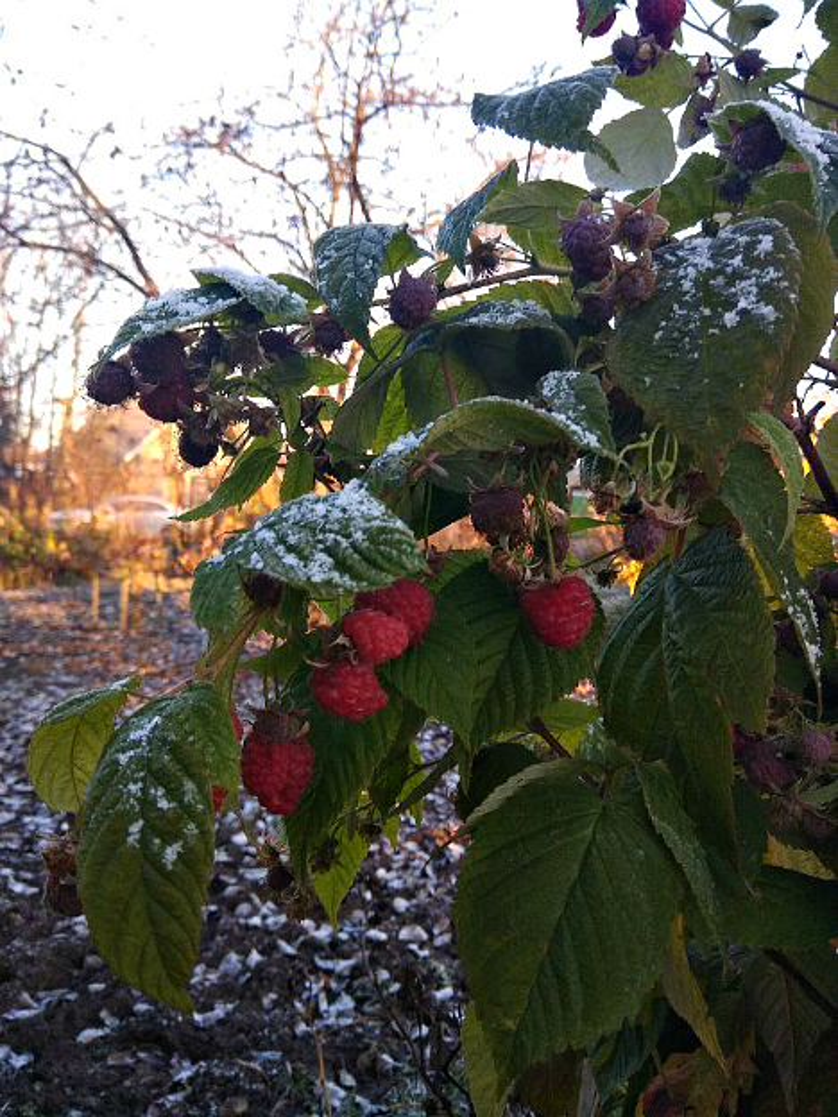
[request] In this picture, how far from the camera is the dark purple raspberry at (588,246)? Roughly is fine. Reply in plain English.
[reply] Relative to the camera, the dark purple raspberry at (588,246) sits at a depth of 34 centimetres.
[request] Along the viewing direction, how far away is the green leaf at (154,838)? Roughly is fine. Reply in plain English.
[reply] Measured from the camera, the green leaf at (154,838) is 30 centimetres away.
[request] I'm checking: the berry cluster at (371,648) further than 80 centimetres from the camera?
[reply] nope
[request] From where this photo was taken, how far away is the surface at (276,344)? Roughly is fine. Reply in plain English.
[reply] Looking through the camera, the surface at (276,344) is about 40 centimetres away.
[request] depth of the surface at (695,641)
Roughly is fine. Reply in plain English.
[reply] The camera depth at the surface at (695,641) is 34 centimetres.
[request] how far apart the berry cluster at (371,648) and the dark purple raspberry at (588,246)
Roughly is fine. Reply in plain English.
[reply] The berry cluster at (371,648) and the dark purple raspberry at (588,246) sit about 11 centimetres from each other.
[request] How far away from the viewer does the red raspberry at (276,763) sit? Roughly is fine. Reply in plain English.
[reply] Measured from the camera, the red raspberry at (276,763) is 33 centimetres away.
